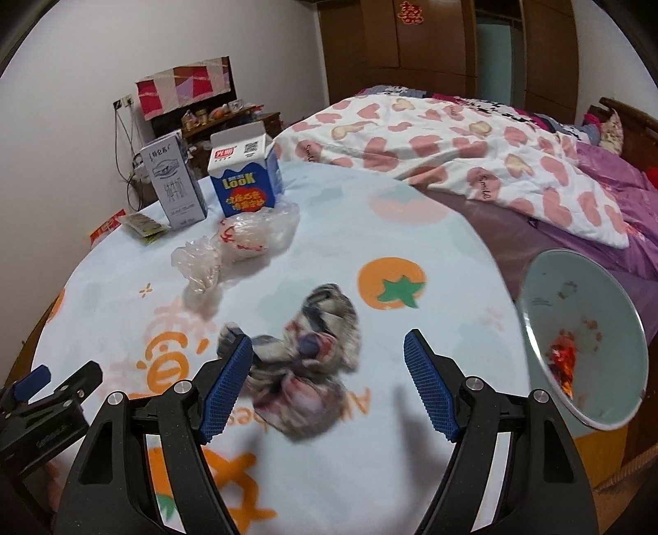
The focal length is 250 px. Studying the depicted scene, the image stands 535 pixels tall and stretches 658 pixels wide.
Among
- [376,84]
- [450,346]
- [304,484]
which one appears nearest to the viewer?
[304,484]

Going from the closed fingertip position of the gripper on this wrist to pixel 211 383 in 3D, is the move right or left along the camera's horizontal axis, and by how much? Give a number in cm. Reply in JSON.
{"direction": "left", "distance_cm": 3.9}

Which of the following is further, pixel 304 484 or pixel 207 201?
pixel 207 201

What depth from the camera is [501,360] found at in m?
0.130

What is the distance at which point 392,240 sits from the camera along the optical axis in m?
0.224

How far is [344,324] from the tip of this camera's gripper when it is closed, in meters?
0.027

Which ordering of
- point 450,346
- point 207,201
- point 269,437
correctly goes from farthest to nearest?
1. point 207,201
2. point 450,346
3. point 269,437

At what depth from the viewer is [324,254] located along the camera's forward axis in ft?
0.753

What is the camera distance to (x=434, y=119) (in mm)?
810

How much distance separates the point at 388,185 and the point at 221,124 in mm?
2057

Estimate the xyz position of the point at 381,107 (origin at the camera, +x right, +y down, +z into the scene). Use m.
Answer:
(0.245, -0.708, 0.922)

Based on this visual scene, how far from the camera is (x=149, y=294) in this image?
0.730 feet

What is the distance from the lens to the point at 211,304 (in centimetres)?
20.6

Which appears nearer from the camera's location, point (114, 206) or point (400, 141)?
point (400, 141)

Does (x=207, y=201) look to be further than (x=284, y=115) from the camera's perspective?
No

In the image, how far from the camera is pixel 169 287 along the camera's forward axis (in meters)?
0.228

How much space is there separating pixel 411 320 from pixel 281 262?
12.8cm

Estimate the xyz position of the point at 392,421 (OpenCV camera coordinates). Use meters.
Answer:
(0.038, 0.085, 0.121)

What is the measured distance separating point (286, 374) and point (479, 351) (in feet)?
0.407

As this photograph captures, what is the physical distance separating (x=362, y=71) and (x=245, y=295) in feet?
11.897

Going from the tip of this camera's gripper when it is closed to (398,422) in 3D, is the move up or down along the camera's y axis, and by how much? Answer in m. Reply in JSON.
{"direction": "down", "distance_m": 0.048}

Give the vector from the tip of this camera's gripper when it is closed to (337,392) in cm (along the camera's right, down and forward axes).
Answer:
(0.5, 3.2, 0.2)

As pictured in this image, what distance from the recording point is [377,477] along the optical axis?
0.098 m

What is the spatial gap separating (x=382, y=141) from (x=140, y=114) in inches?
74.28

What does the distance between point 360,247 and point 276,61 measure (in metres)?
3.314

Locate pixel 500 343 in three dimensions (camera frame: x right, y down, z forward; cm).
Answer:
(12.0, 5.0, 13.9)

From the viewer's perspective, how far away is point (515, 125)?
2.410 ft
